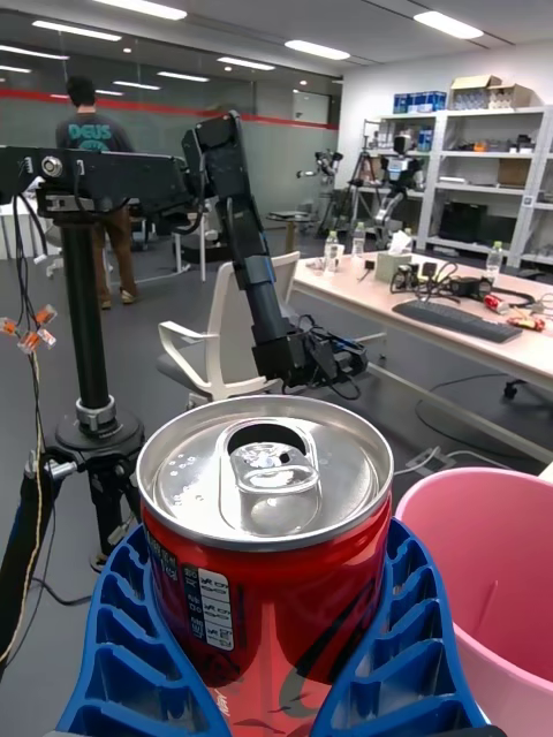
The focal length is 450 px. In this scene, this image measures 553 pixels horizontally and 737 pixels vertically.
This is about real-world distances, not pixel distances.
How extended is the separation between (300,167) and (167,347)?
21.021 feet

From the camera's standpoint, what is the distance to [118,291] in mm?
4507

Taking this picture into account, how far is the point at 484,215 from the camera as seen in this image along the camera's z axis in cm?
642.9

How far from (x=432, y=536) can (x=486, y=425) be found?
214.5 centimetres

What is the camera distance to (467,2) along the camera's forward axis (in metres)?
4.680

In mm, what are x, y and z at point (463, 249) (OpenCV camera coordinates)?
(2848, -1831, 6768)

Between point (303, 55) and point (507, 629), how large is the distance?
26.591 feet

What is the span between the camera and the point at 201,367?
1.889 m

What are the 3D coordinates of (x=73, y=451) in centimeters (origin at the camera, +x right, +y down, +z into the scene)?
(-22.7, 9.1, 50.8)

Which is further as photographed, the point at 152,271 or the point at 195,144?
the point at 152,271

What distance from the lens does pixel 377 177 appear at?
20.925ft

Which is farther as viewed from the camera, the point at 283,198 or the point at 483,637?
the point at 283,198

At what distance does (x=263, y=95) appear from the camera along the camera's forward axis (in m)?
6.809

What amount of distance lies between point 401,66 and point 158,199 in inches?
311.90

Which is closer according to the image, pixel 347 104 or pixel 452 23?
pixel 452 23

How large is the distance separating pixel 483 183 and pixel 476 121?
2.795 ft

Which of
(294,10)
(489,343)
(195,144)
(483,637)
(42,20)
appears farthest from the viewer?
(42,20)

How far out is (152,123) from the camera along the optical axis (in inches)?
250.66

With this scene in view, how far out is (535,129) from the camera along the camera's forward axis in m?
5.851

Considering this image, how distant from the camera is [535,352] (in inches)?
54.98

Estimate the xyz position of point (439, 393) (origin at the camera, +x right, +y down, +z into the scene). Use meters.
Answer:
(1.014, 0.137, 2.772)

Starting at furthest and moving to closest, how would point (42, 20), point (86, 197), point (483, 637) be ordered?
point (42, 20) → point (86, 197) → point (483, 637)

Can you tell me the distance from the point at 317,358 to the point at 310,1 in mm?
5901
